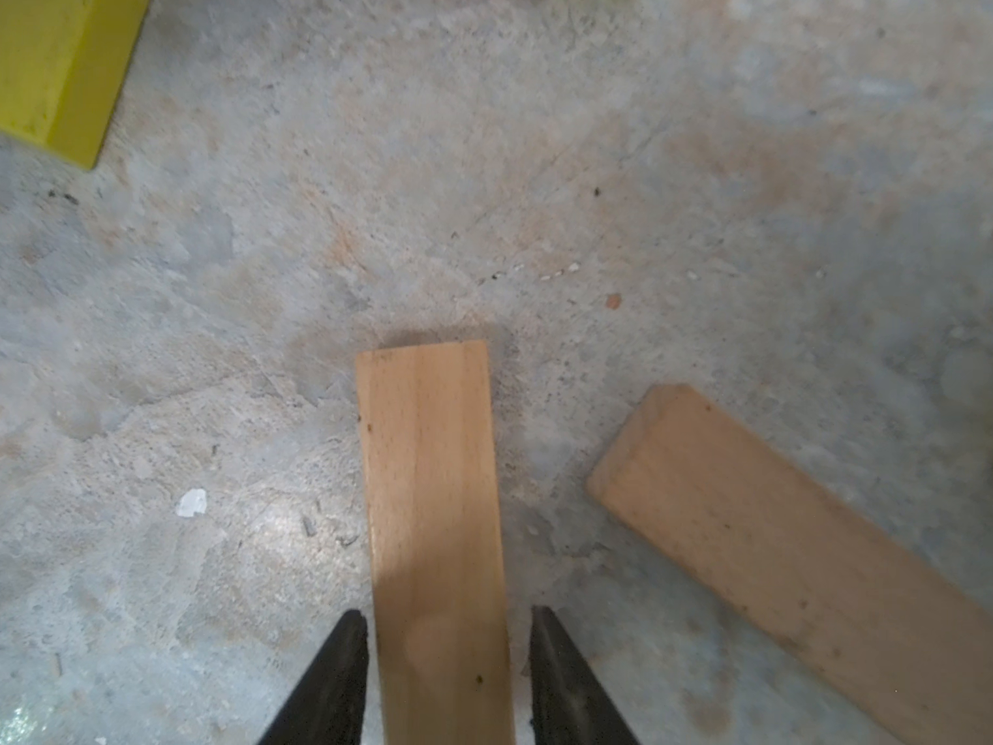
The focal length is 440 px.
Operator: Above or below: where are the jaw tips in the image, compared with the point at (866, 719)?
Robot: above
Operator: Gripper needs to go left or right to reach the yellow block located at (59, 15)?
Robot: left
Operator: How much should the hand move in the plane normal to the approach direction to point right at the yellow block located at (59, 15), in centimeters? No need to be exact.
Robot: 9 centimeters left, then 11 centimeters up
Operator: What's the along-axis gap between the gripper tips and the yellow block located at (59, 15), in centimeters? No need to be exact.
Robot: 7 centimeters
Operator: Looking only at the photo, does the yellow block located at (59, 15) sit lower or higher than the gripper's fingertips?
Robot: higher
